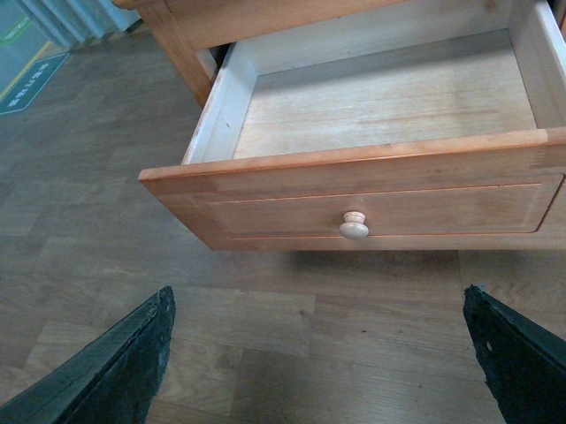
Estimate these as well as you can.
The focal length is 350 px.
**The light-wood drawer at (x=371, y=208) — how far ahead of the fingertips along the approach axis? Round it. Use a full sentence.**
The fingertips would draw level with the light-wood drawer at (x=371, y=208) after a forward move of 18 cm.

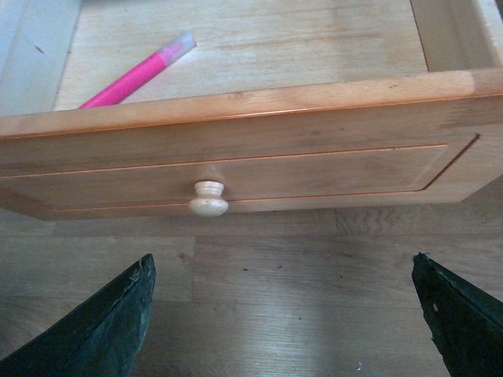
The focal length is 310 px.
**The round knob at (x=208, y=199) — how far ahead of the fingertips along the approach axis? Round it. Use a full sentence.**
The fingertips would draw level with the round knob at (x=208, y=199) after a forward move of 9 cm.

